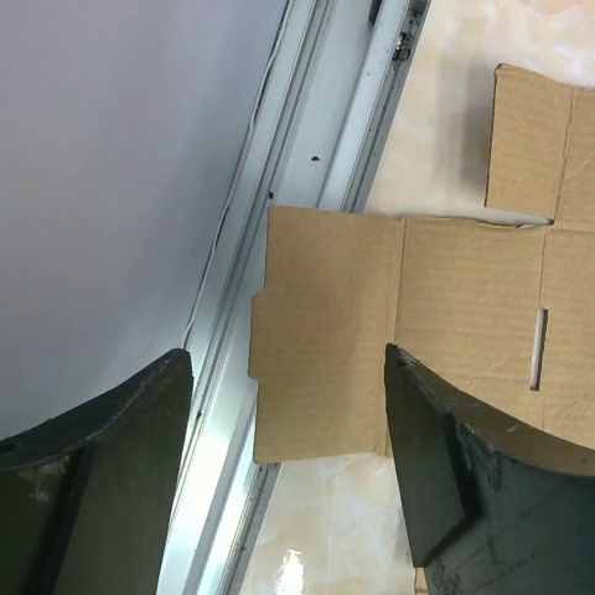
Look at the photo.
Question: Does the hand's line of travel pass the cardboard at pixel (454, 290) at a distance of 0.97 in or less?
Answer: Nope.

Question: What's the camera's distance to the cardboard? In inches, please.
Answer: 6.9 in.

